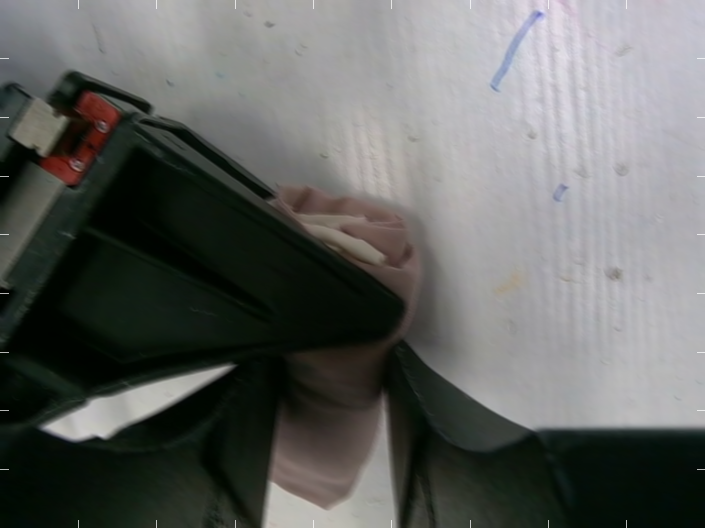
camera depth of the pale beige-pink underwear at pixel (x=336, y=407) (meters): 0.129
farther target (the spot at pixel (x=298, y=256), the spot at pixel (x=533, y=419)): spot at pixel (x=533, y=419)
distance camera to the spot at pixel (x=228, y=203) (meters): 0.096
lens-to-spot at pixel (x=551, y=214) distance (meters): 0.134
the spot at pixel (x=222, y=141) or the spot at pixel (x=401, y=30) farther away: spot at pixel (x=222, y=141)
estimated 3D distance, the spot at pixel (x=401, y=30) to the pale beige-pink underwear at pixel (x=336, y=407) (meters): 0.117
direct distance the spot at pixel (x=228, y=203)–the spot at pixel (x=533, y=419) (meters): 0.126
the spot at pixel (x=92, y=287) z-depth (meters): 0.100
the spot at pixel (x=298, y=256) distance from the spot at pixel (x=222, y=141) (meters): 0.072
